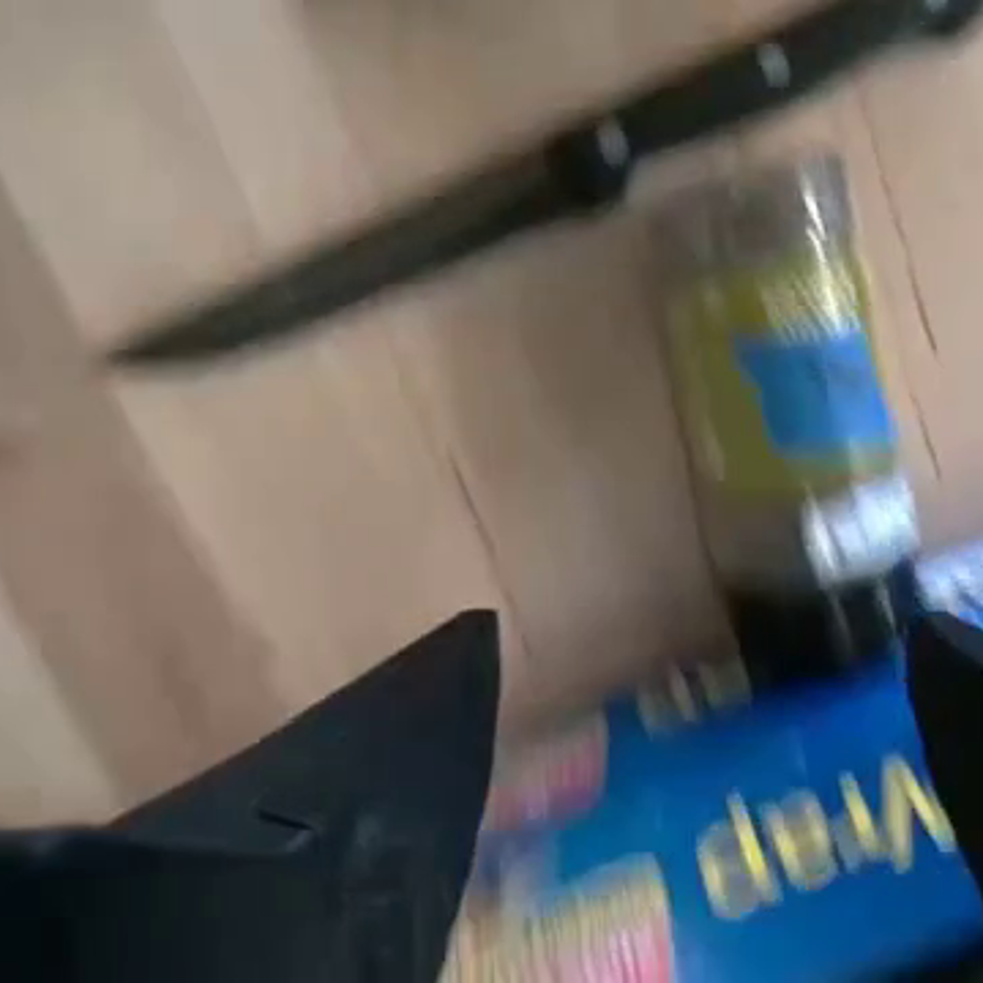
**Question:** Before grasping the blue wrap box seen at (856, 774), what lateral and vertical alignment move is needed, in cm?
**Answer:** 3.6 cm to the right / 6.0 cm down.

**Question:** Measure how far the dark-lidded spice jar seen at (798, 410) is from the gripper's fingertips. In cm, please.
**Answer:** Approx. 8.8 cm.

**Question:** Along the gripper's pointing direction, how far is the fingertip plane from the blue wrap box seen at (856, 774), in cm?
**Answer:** Approx. 5.2 cm.

